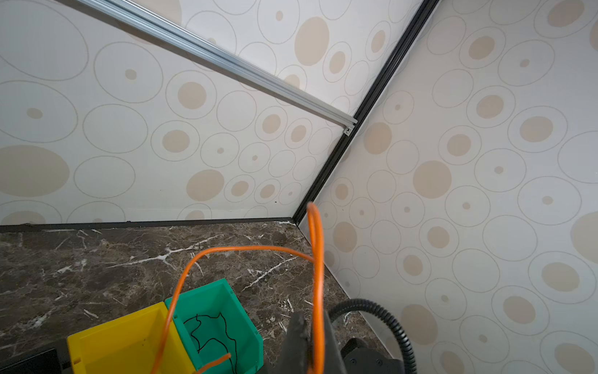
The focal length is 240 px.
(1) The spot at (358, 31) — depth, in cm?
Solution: 67.1 centimeters
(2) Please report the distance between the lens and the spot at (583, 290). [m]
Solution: 0.491 meters
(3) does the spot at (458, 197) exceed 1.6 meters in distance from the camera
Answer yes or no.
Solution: no
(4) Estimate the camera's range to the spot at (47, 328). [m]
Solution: 0.387 meters
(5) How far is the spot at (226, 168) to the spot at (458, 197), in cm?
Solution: 66.0 centimeters
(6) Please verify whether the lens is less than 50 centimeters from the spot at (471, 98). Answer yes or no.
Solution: no
